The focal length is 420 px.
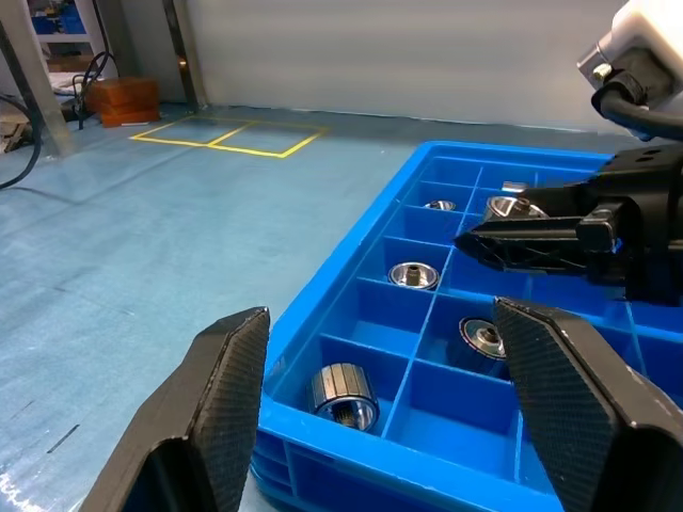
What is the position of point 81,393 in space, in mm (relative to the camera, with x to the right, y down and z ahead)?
(-153, 78, 238)

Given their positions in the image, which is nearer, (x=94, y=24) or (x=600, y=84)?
(x=600, y=84)

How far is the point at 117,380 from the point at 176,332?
0.153 ft

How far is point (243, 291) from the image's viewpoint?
317 millimetres

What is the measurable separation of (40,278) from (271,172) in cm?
28.2

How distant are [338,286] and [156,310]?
15.2 cm

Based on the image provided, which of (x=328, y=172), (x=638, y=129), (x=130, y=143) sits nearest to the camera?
(x=638, y=129)

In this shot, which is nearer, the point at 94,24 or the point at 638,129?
the point at 638,129

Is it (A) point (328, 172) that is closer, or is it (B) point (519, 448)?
(B) point (519, 448)

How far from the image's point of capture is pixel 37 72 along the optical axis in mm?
560

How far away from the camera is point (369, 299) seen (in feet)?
0.849

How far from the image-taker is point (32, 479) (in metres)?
0.194

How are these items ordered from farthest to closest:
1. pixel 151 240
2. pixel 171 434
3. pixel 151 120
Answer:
pixel 151 120, pixel 151 240, pixel 171 434

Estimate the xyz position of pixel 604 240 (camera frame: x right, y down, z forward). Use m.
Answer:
(0.099, -0.007, 0.157)

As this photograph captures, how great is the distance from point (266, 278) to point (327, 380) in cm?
15.1

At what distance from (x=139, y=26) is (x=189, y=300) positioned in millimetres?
800

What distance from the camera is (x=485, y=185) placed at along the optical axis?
1.279ft

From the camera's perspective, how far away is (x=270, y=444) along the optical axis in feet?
0.504

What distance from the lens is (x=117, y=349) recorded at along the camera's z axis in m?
0.266

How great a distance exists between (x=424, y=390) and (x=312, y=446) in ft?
0.261

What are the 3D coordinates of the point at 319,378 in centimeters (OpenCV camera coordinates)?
(-1.2, 5.7, 19.8)

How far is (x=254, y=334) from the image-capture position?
93 mm

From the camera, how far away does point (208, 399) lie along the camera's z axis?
66 millimetres
